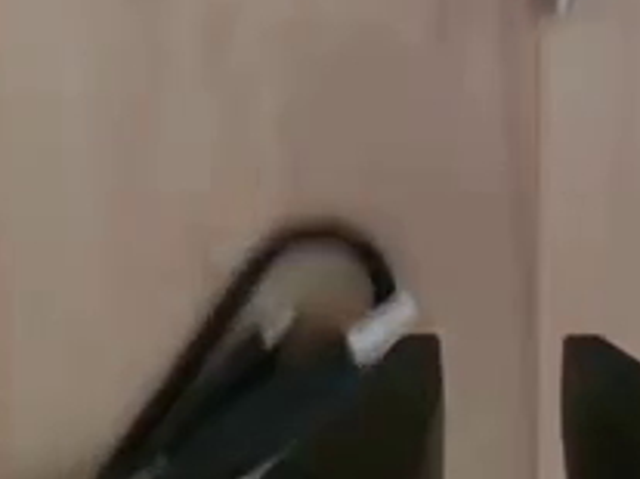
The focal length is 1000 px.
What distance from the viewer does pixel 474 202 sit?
181 millimetres

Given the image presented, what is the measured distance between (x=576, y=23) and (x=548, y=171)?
0.090ft

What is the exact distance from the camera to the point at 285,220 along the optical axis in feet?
0.582

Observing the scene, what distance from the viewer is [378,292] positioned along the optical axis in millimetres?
181

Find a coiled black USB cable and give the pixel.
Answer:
(230, 390)

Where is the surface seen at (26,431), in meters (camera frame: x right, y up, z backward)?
(-0.050, -0.033, -0.178)

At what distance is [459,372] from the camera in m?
0.185

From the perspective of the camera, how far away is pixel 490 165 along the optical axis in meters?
0.180

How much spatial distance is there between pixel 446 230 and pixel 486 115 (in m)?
0.022

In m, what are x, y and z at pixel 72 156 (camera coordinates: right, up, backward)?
(-0.041, 0.014, -0.172)

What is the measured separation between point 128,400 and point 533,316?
75mm

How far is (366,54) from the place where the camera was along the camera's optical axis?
0.571 feet

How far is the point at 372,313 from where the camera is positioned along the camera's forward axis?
0.181 metres

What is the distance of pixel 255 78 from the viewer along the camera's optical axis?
0.567 feet

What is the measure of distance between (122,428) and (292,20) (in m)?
0.077
